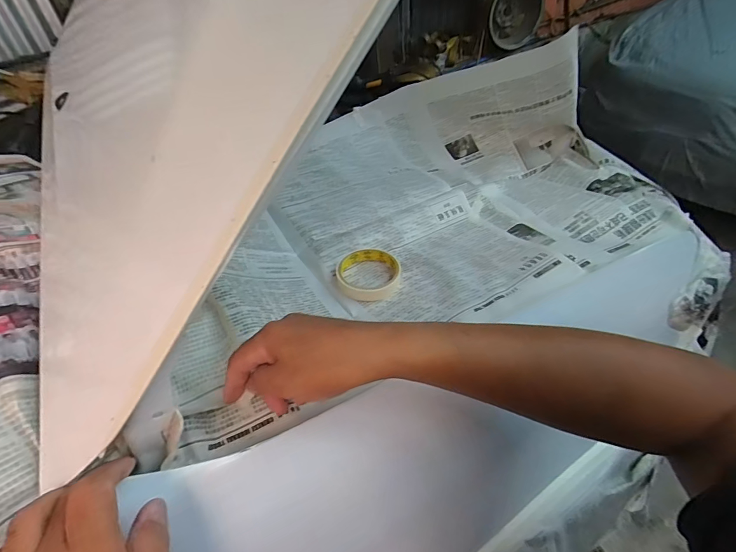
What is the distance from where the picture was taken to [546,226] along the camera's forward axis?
673 millimetres

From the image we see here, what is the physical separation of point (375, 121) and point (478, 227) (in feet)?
1.085

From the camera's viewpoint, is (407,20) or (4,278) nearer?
(4,278)

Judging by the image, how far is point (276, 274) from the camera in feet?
1.735

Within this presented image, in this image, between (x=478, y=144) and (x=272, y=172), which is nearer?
(x=272, y=172)

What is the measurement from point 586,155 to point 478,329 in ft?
2.462

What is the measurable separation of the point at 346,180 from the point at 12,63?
184.6 centimetres

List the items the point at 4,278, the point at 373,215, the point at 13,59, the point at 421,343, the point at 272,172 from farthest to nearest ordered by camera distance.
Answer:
the point at 13,59, the point at 373,215, the point at 4,278, the point at 421,343, the point at 272,172

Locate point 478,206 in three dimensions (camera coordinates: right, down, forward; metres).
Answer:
(0.196, -0.124, 0.694)

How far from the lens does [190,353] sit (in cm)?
36.1

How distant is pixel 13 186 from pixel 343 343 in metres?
0.506

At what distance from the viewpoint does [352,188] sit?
0.687 m

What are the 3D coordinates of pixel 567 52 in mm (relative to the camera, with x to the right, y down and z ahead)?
(342, -383, 668)

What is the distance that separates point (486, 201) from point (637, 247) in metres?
0.249

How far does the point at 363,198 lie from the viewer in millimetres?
669

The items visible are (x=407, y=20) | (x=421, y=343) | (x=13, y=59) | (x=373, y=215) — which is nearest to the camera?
(x=421, y=343)

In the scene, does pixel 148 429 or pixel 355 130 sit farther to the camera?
pixel 355 130

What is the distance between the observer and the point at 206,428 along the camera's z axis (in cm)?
33.7

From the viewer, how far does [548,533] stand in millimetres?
455

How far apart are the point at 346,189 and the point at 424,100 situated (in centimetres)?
29.2

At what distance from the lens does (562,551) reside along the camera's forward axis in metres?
0.482

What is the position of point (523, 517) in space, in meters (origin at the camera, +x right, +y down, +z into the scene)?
(0.180, 0.280, 0.452)

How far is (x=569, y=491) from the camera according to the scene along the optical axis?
46.9 cm
